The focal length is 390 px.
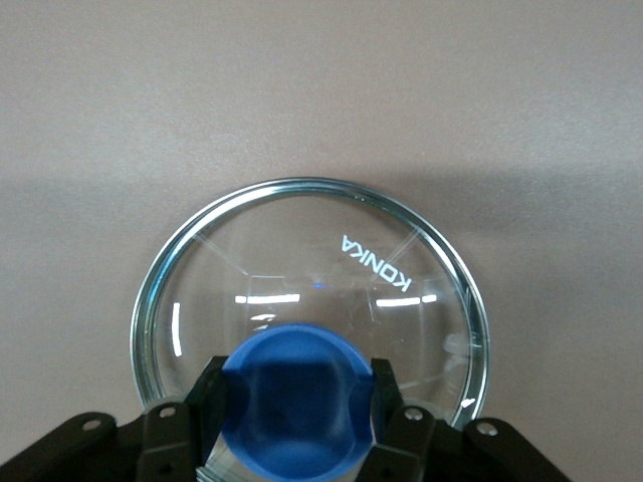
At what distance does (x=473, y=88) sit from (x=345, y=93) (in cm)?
6.1

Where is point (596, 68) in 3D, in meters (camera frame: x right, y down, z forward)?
(0.127, -0.083, 0.181)

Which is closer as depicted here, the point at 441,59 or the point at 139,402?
the point at 441,59

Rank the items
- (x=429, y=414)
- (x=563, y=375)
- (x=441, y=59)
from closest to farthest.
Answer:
(x=429, y=414) → (x=441, y=59) → (x=563, y=375)

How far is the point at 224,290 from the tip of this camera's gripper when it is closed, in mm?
65

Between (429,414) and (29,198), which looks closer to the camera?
(429,414)

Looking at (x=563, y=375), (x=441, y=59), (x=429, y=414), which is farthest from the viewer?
(x=563, y=375)

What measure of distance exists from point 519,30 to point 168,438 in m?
0.21

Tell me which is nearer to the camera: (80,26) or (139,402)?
(80,26)

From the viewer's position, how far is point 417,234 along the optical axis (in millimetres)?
188

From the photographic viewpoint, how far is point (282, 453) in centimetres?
14.6

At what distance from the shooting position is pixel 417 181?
19.1cm

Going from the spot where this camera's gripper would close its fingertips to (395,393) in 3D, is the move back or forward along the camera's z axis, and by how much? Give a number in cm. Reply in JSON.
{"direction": "back", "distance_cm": 3.5}

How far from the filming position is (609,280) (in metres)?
0.20

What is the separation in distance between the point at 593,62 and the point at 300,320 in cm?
18.5

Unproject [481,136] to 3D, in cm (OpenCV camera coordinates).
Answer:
(7.6, -5.3, 18.7)

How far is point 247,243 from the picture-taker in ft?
0.63

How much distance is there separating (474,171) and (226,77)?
128 millimetres

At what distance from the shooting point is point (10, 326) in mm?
208

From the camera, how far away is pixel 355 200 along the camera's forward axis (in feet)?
0.62

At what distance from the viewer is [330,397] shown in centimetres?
14.7

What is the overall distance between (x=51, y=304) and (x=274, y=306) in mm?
121

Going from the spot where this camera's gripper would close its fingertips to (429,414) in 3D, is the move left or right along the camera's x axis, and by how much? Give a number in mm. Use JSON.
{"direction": "right", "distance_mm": 42}

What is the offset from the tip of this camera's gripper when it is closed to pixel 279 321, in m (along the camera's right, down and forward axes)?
(-0.012, -0.024, 0.033)

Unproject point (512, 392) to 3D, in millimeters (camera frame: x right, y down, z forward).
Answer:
(101, 79, 207)

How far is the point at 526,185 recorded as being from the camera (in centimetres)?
19.0

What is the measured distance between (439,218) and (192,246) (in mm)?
124
